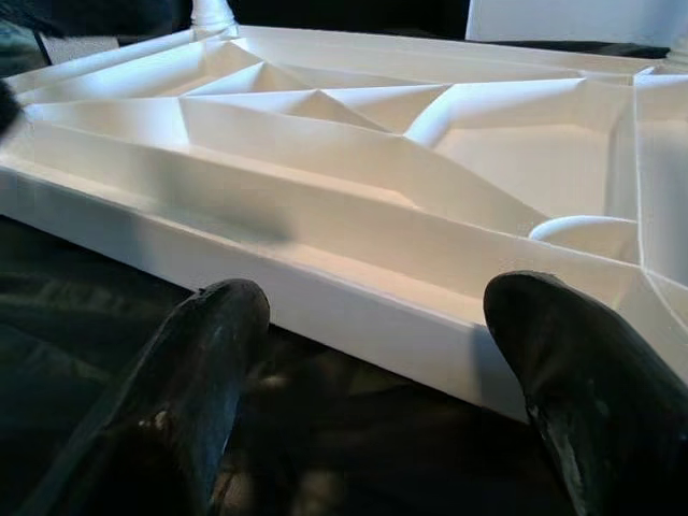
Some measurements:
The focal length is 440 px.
**Range to point (390,347) (mm)? Roughly is fine.**
120

**Who is nearer to the camera, point (76,272) or point (416,276)?**
point (416,276)

**Compute the depth of point (131,383) in camera coordinates. (Unit: mm) Roughly is fine.**
60

**In this picture, how far from the camera is point (153,371) (mm)? Roughly is fine.**
63

**Point (390,347) and point (416,276): distance (mm)? Roughly is fine.**
31

**Find the depth of point (55,283). (Unit: mm) Roughly is fine.**
177

**How far away from the viewer does point (113,220) sit (mm)? Roughly is fine.**
161

